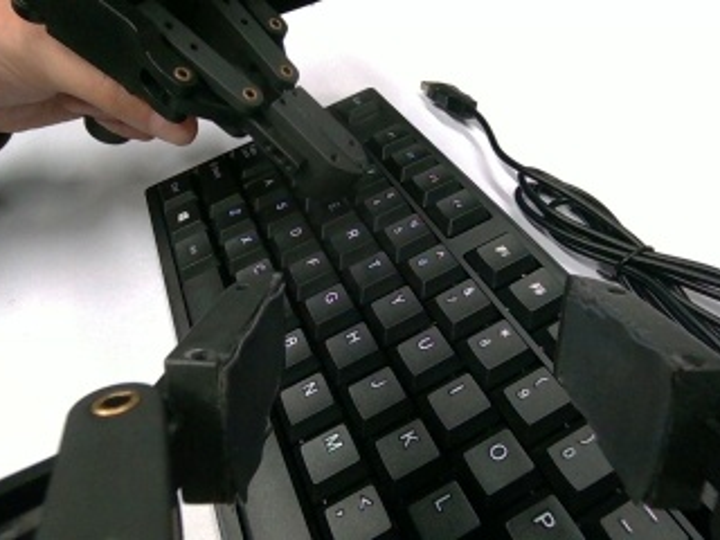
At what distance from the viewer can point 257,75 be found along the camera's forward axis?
7.43 inches

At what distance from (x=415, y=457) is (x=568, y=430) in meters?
0.041

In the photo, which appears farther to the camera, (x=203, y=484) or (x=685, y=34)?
(x=685, y=34)

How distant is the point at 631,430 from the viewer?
7.2cm

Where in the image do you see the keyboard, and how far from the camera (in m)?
(426,271), 0.168 m

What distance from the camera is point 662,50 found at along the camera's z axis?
26.2cm

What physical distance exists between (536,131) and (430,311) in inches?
5.08

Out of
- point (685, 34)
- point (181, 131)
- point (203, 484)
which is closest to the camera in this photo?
point (203, 484)

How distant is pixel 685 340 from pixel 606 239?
0.114 meters

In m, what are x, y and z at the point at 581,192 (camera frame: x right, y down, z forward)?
(0.092, -0.032, 0.199)

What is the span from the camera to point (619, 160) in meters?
0.215

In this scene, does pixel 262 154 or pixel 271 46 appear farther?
pixel 262 154

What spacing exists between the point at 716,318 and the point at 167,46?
20.2 cm

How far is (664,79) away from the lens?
245 millimetres

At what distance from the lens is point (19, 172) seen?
308 mm

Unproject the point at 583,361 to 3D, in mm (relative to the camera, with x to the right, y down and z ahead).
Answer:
(40, 16, 86)

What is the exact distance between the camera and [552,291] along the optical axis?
0.498 feet

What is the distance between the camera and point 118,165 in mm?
292
